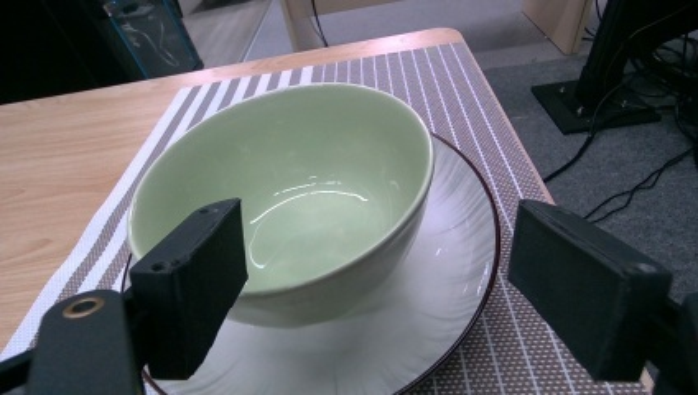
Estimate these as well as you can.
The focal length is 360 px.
Identify the one closer to the camera: pixel x=51, y=76 or pixel x=588, y=188.
Answer: Pixel x=588, y=188, it seems.
Any pale green bowl in view? (Y/N)
Answer: Y.
Give the depth of pixel x=542, y=83 relative to the camera. [cm]
Answer: I'd estimate 144.0 cm.
Compute the depth of the white plate at x=445, y=288 in camera coordinates. [cm]
Answer: 16.1 cm from the camera.
